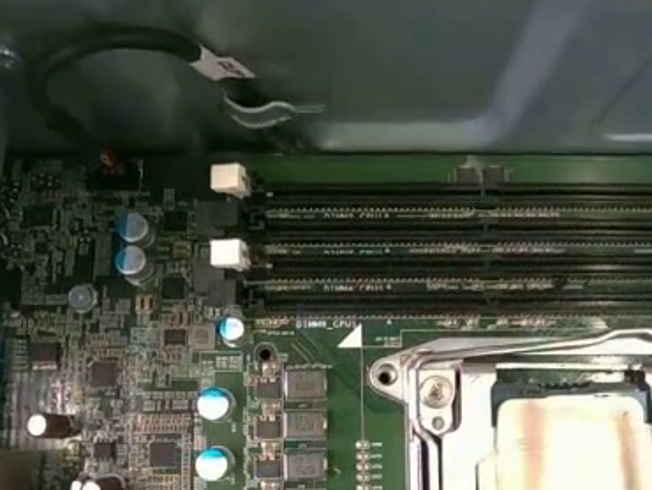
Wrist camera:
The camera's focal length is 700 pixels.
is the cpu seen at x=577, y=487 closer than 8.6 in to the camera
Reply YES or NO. YES
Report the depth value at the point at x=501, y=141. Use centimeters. ~20 cm
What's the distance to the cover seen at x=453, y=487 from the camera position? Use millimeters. ~170 mm
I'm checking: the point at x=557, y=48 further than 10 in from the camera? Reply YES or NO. NO
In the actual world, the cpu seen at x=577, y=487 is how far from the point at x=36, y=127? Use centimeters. ~16 cm
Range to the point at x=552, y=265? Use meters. ~0.19 m
